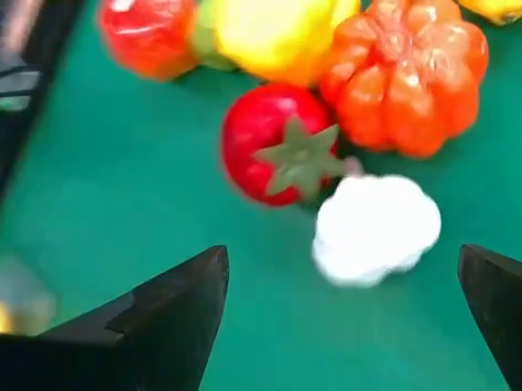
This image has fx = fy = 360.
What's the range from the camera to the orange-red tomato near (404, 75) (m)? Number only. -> 0.163
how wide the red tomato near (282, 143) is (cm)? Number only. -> 6.4
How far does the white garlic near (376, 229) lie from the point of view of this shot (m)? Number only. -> 0.167
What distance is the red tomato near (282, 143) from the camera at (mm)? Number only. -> 182
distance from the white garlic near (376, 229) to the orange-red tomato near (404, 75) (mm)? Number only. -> 72
